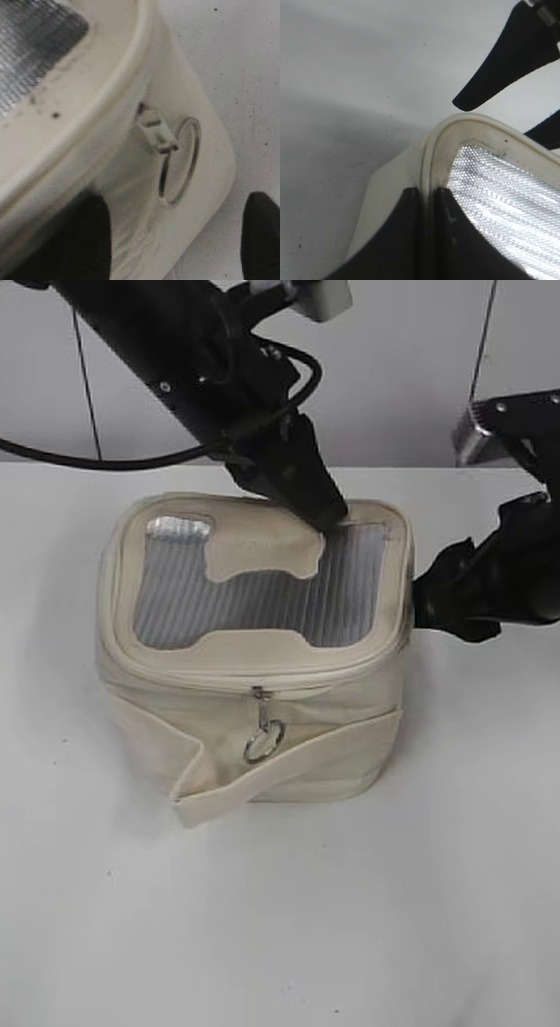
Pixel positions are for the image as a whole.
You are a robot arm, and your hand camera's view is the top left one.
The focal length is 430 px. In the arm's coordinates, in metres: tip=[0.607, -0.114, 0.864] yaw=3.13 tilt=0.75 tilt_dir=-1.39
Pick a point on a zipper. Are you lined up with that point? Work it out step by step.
Zipper: pixel (160, 135)
Going straight down, the gripper lands at: (204, 248)
Gap right in the image ~ -0.001 m
Gap up in the image ~ 0.024 m
Image right, in the arm's axes = (cos(yaw), sin(yaw)) = (cos(3.13), sin(3.13)) = (-1.000, 0.012)
Image up, in the arm's axes = (-sin(yaw), cos(yaw)) = (-0.012, -1.000)
Move = gap right * image right + gap up * image up = -0.001 * (-1.000, 0.012) + 0.024 * (-0.012, -1.000) = (0.001, -0.024) m
Goal = tip + move = (0.607, -0.114) + (0.001, -0.024) = (0.608, -0.138) m
Distance to move = sqrt(0.001**2 + (-0.024)**2) = 0.024 m
Lined up (within 0.02 m)? 0.024 >= 0.02, so no
